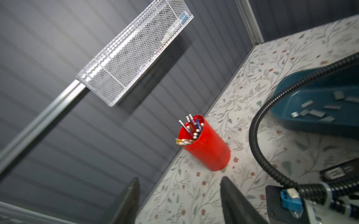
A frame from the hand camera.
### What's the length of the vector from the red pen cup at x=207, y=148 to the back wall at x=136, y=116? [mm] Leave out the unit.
311

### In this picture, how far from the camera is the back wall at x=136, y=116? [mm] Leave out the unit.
515

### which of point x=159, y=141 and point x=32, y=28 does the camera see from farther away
point x=159, y=141

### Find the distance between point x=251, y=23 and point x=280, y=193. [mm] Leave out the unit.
845

